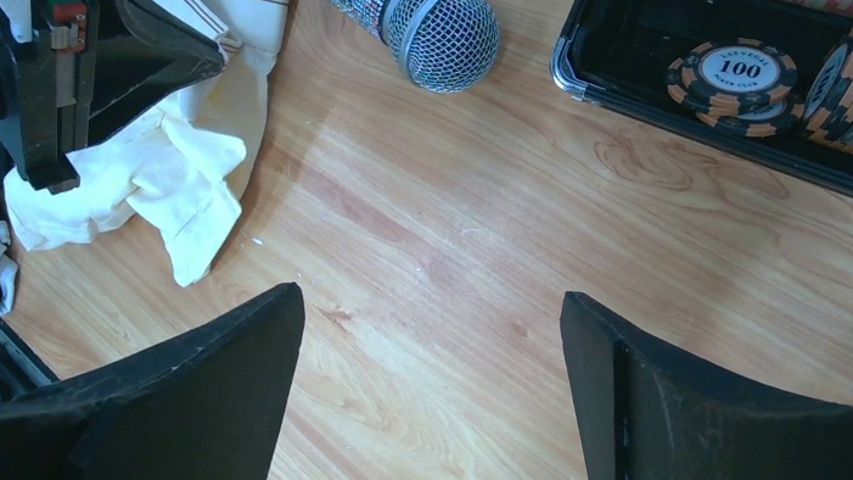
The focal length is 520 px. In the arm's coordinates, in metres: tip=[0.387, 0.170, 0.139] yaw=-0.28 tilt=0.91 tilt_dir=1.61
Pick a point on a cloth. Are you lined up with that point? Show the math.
Cloth: pixel (167, 171)
Spot straight below the gripper: (532, 262)
Offset right in the picture: about -0.232 m
Offset up in the picture: about 0.054 m
Picture right, in the arm's axes = (cos(yaw), sin(yaw)) = (cos(-0.28), sin(-0.28)) = (0.961, -0.276)
Picture up, in the arm's axes = (-sin(yaw), cos(yaw)) = (0.276, 0.961)
Move = offset right * picture right + offset up * picture up = -0.232 * (0.961, -0.276) + 0.054 * (0.276, 0.961) = (-0.208, 0.116) m
New position = tip + move = (0.387, 0.170) + (-0.208, 0.116) = (0.179, 0.286) m
Distance to move = sqrt((-0.208)^2 + 0.116^2) = 0.238 m
Lined up (within 0.02 m)? 0.238 >= 0.02, so no
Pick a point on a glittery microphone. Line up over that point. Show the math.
Glittery microphone: pixel (428, 15)
Spot straight below the gripper: (532, 262)
Offset right in the picture: about -0.031 m
Offset up in the picture: about 0.109 m
Picture right, in the arm's axes = (cos(yaw), sin(yaw)) = (cos(-0.28), sin(-0.28)) = (0.961, -0.276)
Picture up, in the arm's axes = (-sin(yaw), cos(yaw)) = (0.276, 0.961)
Move = offset right * picture right + offset up * picture up = -0.031 * (0.961, -0.276) + 0.109 * (0.276, 0.961) = (0.000, 0.113) m
New position = tip + move = (0.387, 0.170) + (0.000, 0.113) = (0.387, 0.283) m
Distance to move = sqrt(0.000^2 + 0.113^2) = 0.113 m
Lined up to begin with (within 0.02 m)? 0.113 >= 0.02, so no
